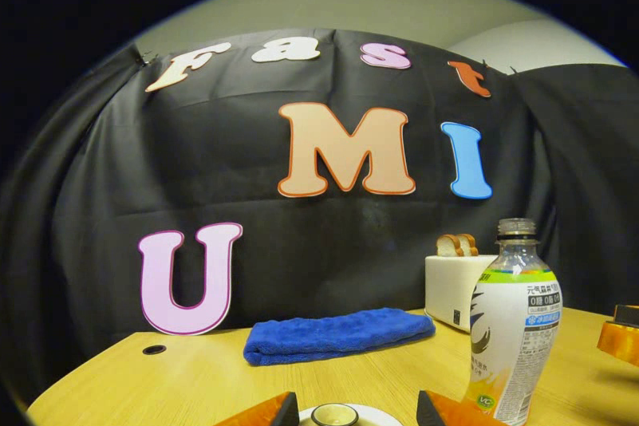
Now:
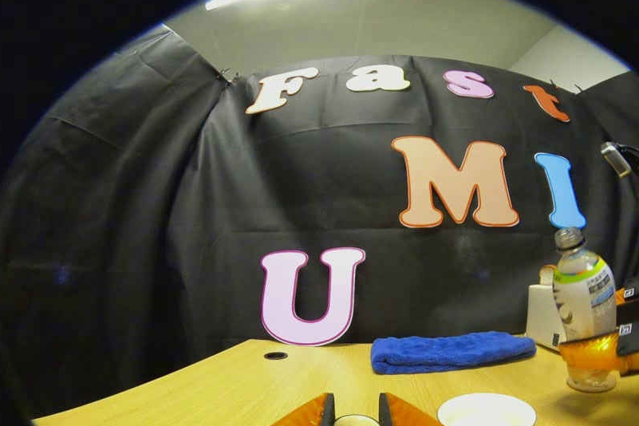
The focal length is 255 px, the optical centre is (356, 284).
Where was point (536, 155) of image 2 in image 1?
[443, 124]
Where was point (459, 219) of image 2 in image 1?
[347, 187]
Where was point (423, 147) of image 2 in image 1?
[313, 112]
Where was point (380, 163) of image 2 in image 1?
[265, 132]
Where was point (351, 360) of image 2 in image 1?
[229, 350]
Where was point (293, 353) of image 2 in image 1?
[171, 345]
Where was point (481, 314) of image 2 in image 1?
[373, 289]
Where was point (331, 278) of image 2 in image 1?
[207, 258]
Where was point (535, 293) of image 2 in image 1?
[433, 266]
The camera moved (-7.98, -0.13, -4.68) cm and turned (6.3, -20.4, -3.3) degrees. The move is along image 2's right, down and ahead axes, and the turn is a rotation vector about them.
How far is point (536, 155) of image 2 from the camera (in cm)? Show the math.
In image 1: (443, 124)
Lens distortion: too large to triangulate
Depth ≈ 59.6 cm
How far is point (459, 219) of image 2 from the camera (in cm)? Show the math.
In image 1: (347, 187)
Lens distortion: too large to triangulate
Depth ≈ 65.0 cm
